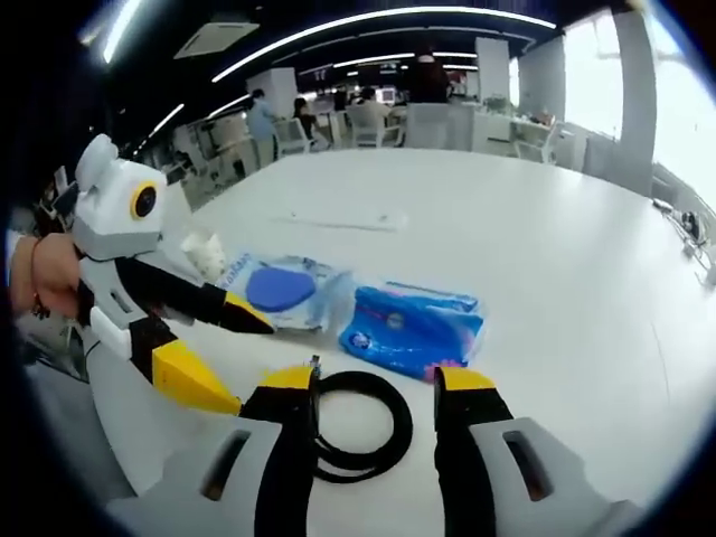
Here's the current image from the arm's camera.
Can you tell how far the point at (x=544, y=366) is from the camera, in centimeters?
Approximately 17.5 centimeters.
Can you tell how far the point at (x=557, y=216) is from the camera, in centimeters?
Approximately 38.5 centimeters.
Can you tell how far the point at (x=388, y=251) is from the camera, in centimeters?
Approximately 35.4 centimeters.
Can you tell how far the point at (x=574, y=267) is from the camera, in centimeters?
Approximately 26.8 centimeters.
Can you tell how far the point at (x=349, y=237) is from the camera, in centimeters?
Approximately 39.5 centimeters.
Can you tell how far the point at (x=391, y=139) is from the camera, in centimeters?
Approximately 258.2 centimeters.
